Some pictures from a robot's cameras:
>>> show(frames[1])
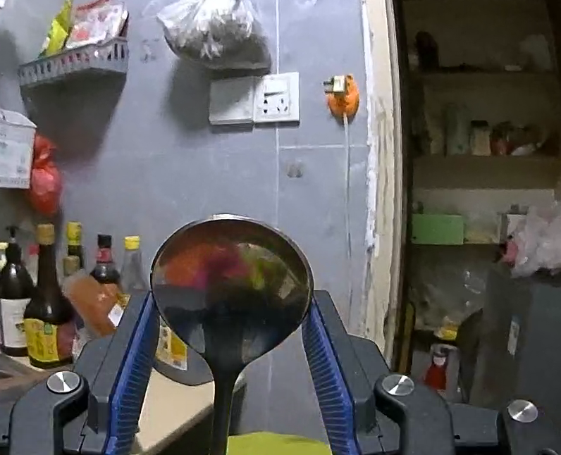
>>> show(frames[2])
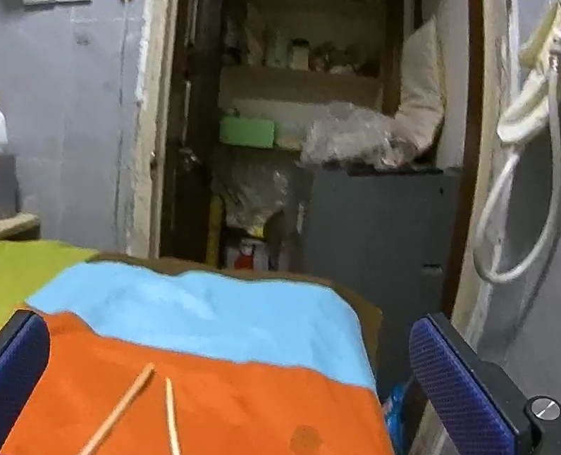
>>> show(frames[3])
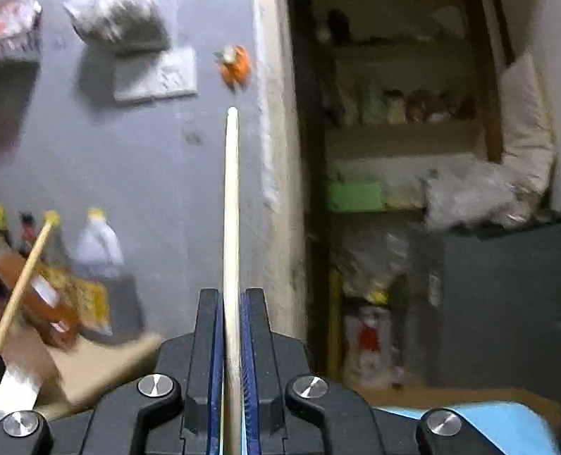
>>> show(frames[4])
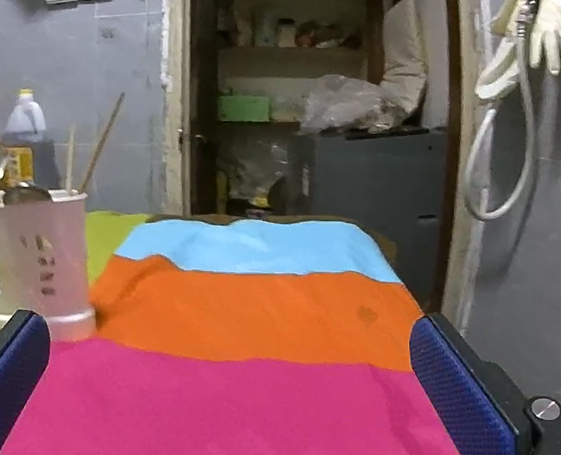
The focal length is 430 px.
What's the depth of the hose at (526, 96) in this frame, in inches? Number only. 30.4
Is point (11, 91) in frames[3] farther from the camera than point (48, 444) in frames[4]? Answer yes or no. Yes
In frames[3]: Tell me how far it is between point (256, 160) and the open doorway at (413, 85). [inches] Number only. 56.8
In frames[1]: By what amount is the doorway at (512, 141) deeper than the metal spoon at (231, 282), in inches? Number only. 63.5
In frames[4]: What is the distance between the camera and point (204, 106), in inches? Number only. 65.3
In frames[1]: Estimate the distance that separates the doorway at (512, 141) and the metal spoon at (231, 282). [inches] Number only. 77.5
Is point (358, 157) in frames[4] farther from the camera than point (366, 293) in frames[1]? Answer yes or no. Yes
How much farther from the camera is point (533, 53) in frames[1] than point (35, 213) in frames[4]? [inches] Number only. 51.8
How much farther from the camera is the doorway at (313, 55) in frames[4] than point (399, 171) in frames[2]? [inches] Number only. 35.6
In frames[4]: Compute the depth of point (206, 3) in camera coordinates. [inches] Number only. 61.7
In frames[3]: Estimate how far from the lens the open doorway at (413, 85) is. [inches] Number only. 74.9
